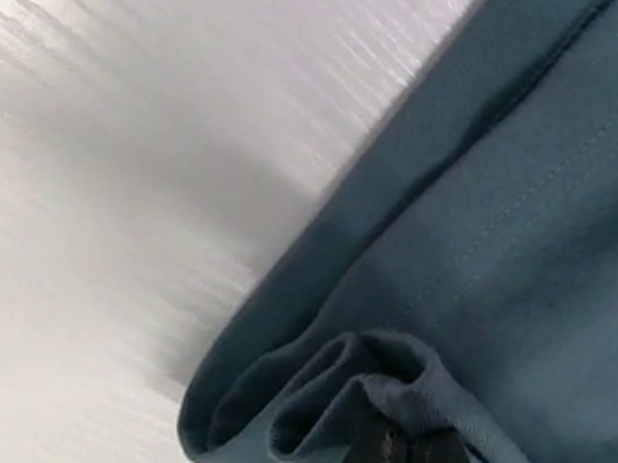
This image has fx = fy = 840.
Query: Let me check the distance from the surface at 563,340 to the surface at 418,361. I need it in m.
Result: 0.030 m
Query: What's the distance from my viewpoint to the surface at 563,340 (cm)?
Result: 15.8 cm
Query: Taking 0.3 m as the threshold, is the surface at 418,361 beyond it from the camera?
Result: no
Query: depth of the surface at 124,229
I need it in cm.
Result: 15.2 cm
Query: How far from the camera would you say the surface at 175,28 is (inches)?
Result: 5.3 in
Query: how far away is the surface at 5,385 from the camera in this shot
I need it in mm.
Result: 169 mm
